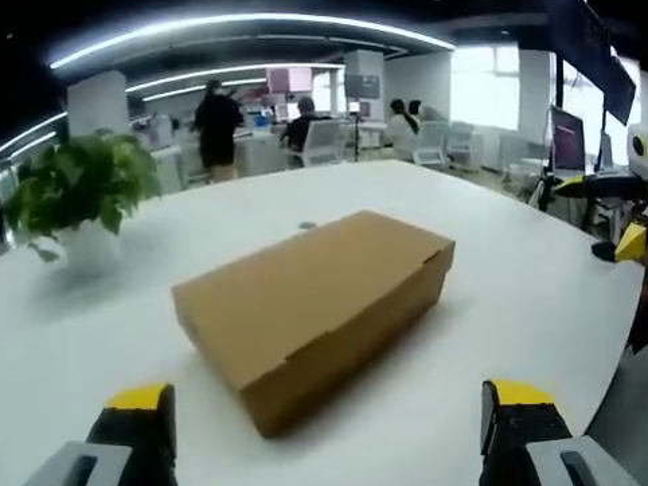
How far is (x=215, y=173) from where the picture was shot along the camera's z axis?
8.940ft

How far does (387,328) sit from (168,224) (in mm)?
641

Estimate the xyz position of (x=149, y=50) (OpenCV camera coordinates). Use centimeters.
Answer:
(-302.1, -341.6, 338.9)

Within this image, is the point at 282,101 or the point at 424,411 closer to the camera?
the point at 424,411

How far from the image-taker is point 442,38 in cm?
413.5

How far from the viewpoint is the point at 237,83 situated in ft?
17.338

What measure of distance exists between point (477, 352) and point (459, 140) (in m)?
4.925

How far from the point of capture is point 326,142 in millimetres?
2735

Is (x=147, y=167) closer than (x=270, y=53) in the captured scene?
Yes

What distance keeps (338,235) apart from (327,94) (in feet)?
21.796

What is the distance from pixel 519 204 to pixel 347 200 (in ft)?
1.845

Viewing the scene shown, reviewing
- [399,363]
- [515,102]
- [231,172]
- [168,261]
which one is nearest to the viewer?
[399,363]

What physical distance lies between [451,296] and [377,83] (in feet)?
13.396

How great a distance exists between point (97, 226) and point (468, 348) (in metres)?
0.641

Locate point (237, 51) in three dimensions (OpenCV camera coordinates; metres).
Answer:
(-1.821, -4.050, 4.790)

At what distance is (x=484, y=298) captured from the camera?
364 millimetres

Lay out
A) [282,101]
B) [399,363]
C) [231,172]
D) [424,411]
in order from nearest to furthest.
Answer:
1. [424,411]
2. [399,363]
3. [231,172]
4. [282,101]

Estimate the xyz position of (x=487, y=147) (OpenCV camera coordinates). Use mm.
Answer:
(3009, -1835, 4447)

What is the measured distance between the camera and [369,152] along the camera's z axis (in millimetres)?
4234

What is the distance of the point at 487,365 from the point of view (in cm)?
25.8

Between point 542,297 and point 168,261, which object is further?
point 168,261

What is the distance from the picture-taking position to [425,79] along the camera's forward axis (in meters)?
5.306

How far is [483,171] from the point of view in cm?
457.7
